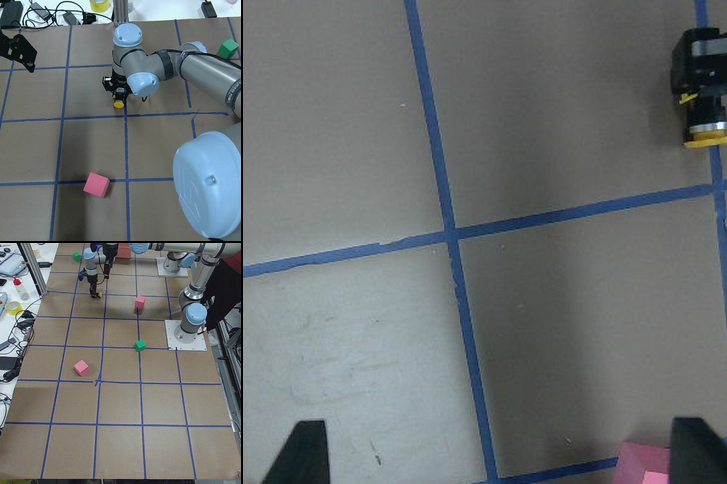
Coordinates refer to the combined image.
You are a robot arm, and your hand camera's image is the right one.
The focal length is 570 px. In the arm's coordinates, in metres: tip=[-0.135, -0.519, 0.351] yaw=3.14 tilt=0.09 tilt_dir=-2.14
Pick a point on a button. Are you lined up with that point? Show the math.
Button: at (707, 128)
Going straight down, the gripper lands at: (460, 283)
Error right in the image ≈ 0.199 m
Error up in the image ≈ 0.125 m
Image right, in the arm's axes = (cos(yaw), sin(yaw)) = (cos(3.14), sin(3.14)) = (-1.000, 0.002)
Image up, in the arm's axes = (-sin(yaw), cos(yaw)) = (-0.002, -1.000)
Move = error right * image right + error up * image up = 0.199 * (-1.000, 0.002) + 0.125 * (-0.002, -1.000) = (-0.199, -0.125) m
Target = tip + move = (-0.135, -0.519) + (-0.199, -0.125) = (-0.334, -0.644) m
Distance to move = sqrt((-0.199)^2 + (-0.125)^2) = 0.235 m
Lined up (within 0.02 m)? 0.235 >= 0.02, so no
